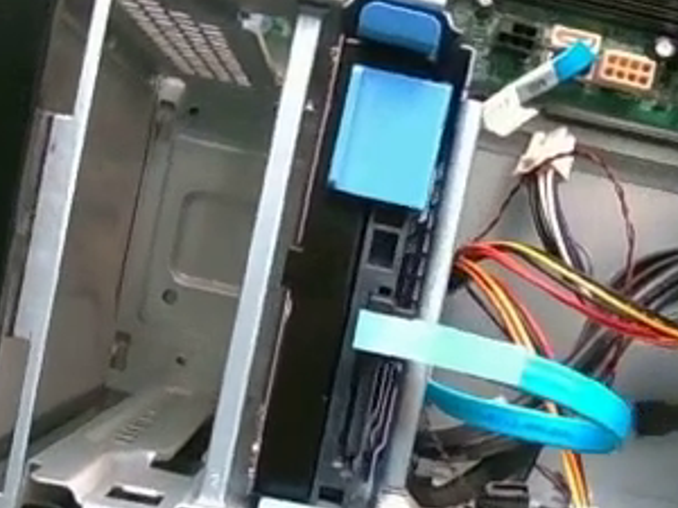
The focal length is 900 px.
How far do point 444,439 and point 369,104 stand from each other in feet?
0.414

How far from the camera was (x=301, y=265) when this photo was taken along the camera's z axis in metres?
0.191

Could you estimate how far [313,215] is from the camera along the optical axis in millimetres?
190

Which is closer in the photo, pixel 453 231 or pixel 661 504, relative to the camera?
pixel 453 231

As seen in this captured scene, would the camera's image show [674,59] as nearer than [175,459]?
No

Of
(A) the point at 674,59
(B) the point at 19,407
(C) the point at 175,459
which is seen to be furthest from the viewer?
(A) the point at 674,59

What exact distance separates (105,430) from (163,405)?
0.177ft

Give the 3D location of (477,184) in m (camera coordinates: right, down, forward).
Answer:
(0.052, -0.026, 0.335)

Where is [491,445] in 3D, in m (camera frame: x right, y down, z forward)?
(0.047, 0.059, 0.270)

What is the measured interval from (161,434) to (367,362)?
0.283 feet

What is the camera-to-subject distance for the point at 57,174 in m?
0.177

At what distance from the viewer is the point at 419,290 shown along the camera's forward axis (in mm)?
193

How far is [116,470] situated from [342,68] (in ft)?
0.350

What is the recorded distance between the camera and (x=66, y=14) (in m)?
0.175

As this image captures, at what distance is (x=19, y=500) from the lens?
180mm

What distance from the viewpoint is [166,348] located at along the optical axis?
0.340 meters

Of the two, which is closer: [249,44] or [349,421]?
[349,421]

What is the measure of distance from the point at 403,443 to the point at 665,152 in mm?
193

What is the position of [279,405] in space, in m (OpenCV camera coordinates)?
(-0.013, 0.033, 0.191)

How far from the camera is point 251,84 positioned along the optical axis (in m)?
0.318

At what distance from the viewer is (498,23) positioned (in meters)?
0.317

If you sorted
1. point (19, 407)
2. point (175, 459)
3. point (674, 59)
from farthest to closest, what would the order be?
point (674, 59) > point (175, 459) > point (19, 407)

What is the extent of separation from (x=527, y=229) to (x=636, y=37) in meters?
0.079
